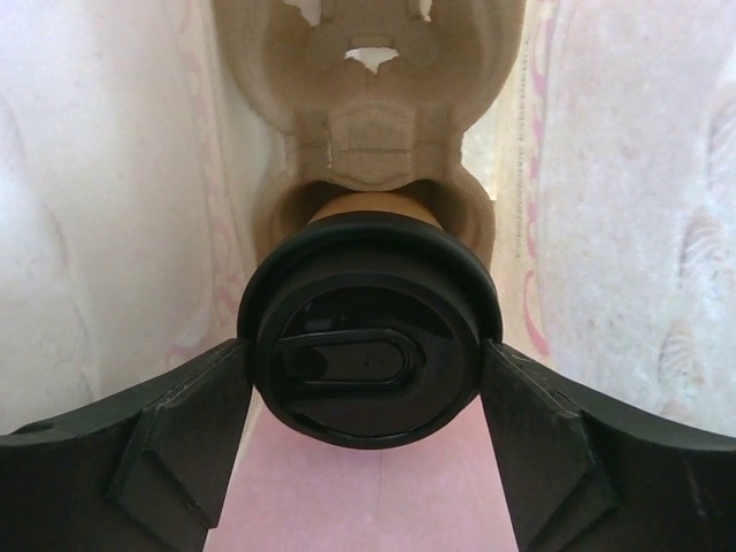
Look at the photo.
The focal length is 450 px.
**Give the lateral move that would center the gripper on the takeout coffee near (368, 345). Report lengths in cm.**
Right by 0.4 centimeters

**How far away from the viewer does the takeout coffee near (368, 345) sit in cm?**
About 12.9 centimeters

